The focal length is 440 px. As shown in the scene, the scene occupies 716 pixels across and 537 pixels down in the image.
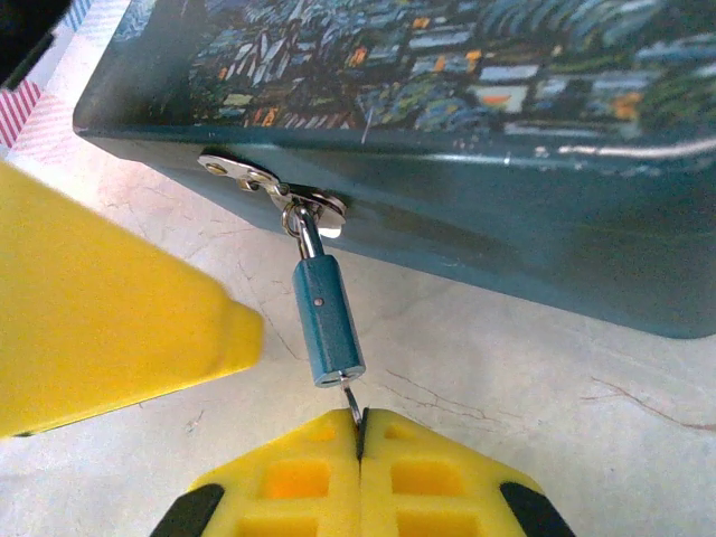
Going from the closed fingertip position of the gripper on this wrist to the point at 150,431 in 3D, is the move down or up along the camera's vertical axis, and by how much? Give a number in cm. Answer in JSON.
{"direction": "down", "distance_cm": 3.2}

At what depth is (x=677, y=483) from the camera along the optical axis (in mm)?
84

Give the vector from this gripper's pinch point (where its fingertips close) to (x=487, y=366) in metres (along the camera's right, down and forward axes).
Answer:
(0.033, -0.010, 0.020)

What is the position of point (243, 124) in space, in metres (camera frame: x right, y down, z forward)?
(-0.021, -0.027, 0.082)

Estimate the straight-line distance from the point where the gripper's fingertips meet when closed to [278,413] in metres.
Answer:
0.061

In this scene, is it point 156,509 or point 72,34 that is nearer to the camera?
point 156,509

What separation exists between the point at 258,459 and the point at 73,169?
372 mm

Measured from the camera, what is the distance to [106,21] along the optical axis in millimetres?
462

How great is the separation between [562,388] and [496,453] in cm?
2.2

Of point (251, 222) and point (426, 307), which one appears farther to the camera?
point (251, 222)

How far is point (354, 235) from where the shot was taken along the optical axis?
12.2 cm

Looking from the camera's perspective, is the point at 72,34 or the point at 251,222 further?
the point at 72,34

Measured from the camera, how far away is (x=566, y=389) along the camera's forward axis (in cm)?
10.1

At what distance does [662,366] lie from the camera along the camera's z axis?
0.302ft

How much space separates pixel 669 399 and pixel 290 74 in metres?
0.099

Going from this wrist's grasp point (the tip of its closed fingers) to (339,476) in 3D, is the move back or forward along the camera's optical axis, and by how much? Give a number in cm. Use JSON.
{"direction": "back", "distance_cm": 2.7}

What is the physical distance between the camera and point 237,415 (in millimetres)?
157

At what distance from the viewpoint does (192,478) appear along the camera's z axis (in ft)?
0.520

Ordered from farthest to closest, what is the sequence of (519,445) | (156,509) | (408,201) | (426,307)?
(156,509)
(426,307)
(519,445)
(408,201)

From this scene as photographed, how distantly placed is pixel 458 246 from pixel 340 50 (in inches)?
1.74

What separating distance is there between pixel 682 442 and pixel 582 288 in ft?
0.122

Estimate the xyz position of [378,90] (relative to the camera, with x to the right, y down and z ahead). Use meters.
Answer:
(0.004, -0.027, 0.067)

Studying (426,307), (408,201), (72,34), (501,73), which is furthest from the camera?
(72,34)

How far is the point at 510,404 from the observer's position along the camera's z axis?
10.6cm

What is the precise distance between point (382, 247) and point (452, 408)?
4.7cm

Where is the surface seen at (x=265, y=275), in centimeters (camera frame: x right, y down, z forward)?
(-3.4, 0.2, 17.4)

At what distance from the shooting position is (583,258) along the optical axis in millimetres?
70
